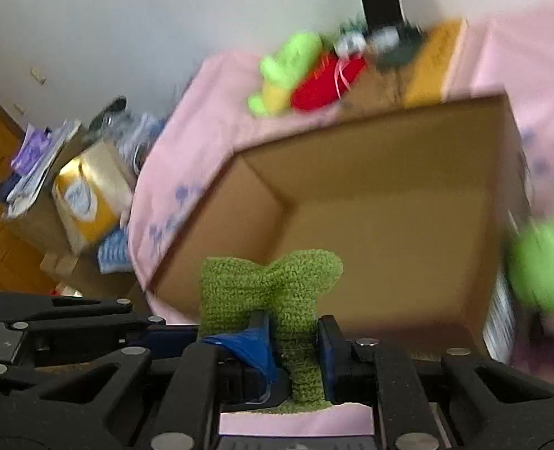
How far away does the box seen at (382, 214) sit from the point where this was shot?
41.9 centimeters
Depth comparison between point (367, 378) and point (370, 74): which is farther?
point (370, 74)
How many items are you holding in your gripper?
One
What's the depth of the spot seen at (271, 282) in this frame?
14.1 centimeters
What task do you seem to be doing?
Moving a green fabric item held in the gripper to or from an open brown box.
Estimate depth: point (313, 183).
46.3 centimeters
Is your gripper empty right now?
No, it's holding something green.
